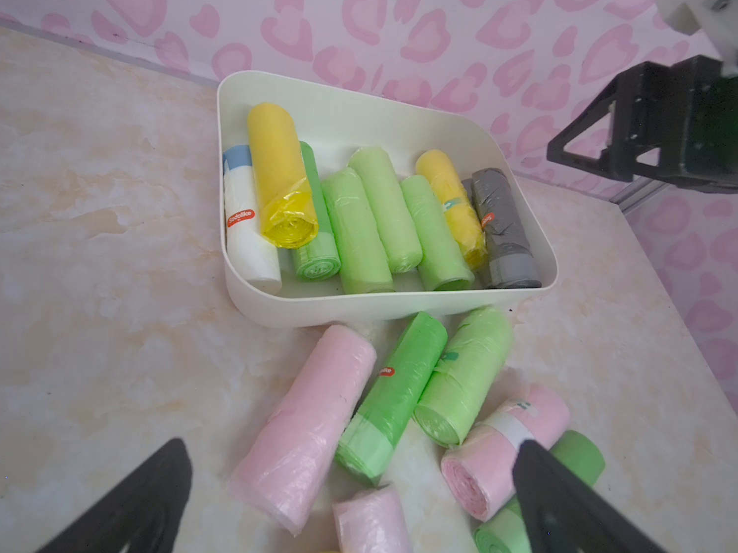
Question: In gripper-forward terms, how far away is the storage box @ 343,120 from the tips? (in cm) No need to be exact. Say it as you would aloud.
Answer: Thirty-nine centimetres.

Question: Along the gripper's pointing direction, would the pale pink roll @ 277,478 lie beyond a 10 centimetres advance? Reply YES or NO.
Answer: NO.

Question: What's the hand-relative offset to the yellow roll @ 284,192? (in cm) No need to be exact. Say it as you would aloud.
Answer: Left five centimetres / up two centimetres / forward twenty-one centimetres.

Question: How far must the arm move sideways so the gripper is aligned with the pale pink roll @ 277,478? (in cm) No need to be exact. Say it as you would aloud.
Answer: Left five centimetres.

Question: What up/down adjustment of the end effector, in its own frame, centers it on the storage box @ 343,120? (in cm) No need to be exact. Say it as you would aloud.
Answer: Up six centimetres.

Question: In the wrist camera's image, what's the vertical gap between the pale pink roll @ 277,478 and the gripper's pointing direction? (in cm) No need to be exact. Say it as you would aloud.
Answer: Down twelve centimetres.

